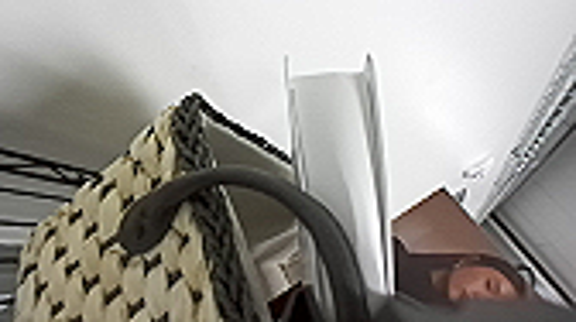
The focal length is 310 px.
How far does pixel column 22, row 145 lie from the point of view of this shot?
~10.5 in
